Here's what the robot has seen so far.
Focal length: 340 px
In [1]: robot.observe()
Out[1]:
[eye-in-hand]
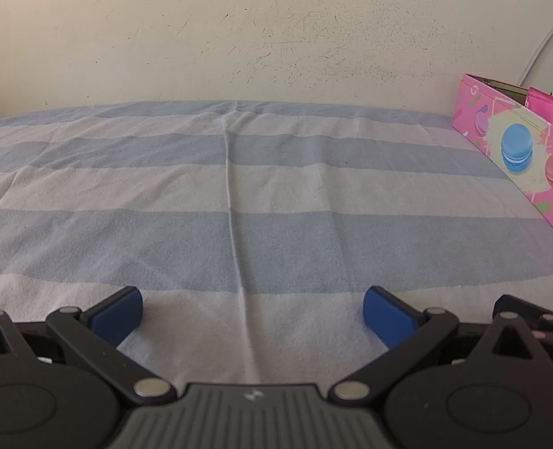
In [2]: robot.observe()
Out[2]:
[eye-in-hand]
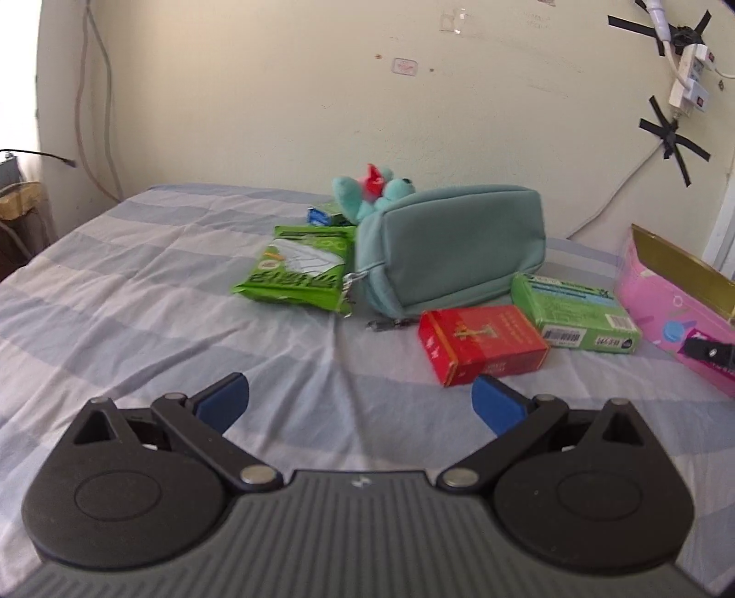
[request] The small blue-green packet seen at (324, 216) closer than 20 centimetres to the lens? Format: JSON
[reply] {"value": false}
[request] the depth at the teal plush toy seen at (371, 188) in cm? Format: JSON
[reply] {"value_cm": 32.7}
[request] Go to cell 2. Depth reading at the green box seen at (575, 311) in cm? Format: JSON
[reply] {"value_cm": 25.8}
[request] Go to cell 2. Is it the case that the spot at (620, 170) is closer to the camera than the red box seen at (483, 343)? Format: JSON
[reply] {"value": false}
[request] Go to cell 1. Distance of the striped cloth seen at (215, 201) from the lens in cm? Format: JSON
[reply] {"value_cm": 21.4}
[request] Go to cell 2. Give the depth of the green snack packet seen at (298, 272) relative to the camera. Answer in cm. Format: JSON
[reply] {"value_cm": 27.1}
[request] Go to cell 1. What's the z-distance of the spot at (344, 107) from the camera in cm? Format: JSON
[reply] {"value_cm": 38.8}
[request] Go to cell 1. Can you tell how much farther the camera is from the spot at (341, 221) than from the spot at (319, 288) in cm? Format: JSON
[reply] {"value_cm": 4.2}
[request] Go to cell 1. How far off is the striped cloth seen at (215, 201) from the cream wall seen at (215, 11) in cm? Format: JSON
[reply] {"value_cm": 26.0}
